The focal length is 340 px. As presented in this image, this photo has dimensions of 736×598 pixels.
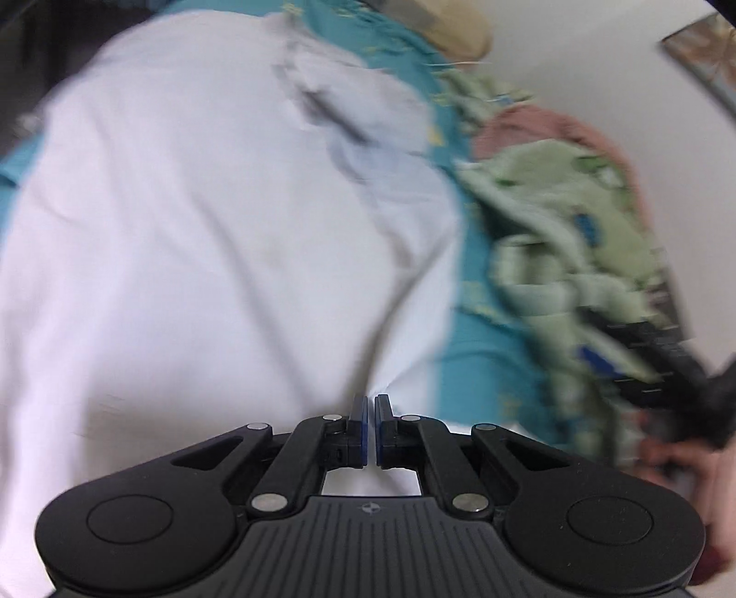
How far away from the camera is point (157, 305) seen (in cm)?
15.8

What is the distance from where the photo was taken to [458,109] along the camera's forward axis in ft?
2.05

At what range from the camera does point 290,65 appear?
0.32 meters

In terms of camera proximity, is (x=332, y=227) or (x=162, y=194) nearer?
(x=162, y=194)

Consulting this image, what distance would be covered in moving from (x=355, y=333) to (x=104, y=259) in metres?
0.17

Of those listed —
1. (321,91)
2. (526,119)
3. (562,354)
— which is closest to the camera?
(321,91)

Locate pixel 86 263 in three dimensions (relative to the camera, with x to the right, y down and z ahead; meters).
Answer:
(-0.160, -0.030, 0.140)

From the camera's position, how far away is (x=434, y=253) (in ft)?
1.03

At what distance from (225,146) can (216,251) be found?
0.321 feet

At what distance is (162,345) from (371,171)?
253mm

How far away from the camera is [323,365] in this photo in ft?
0.71

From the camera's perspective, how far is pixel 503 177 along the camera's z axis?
478mm

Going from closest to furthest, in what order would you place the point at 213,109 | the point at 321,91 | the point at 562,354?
the point at 213,109 < the point at 321,91 < the point at 562,354

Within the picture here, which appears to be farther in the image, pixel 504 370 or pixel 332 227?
pixel 504 370

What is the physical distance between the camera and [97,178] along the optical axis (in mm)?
150

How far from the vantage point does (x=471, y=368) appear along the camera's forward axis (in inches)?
12.77

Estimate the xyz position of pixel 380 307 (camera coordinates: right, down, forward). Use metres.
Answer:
(0.005, -0.008, 0.265)

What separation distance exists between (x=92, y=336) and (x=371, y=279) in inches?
7.98

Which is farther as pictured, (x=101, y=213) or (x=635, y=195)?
(x=635, y=195)

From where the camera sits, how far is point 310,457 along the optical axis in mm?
77

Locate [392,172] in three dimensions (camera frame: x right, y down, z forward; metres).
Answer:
(0.020, -0.150, 0.335)

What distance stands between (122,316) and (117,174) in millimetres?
98

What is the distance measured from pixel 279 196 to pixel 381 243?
96 mm
